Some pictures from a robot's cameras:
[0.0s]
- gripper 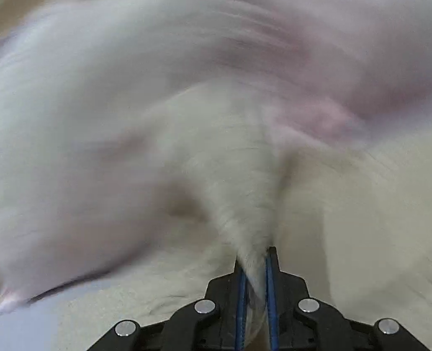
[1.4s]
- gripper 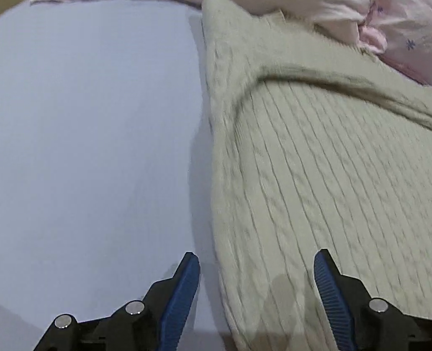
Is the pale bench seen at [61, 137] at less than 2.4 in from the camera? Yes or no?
No
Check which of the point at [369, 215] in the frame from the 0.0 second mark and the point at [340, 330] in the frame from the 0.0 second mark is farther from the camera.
The point at [369, 215] in the frame from the 0.0 second mark
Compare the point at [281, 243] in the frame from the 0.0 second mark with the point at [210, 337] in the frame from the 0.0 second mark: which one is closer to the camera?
The point at [210, 337] in the frame from the 0.0 second mark
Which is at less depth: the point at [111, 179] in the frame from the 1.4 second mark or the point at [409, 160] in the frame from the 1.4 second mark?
The point at [111, 179] in the frame from the 1.4 second mark
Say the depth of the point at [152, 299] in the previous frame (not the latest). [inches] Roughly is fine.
8 in
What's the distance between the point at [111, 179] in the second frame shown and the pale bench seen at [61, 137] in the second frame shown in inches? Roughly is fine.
2 in
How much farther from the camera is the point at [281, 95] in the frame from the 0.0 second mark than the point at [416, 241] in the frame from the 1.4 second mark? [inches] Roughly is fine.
5 in
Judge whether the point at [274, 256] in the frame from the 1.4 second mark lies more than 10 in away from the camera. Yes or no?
No
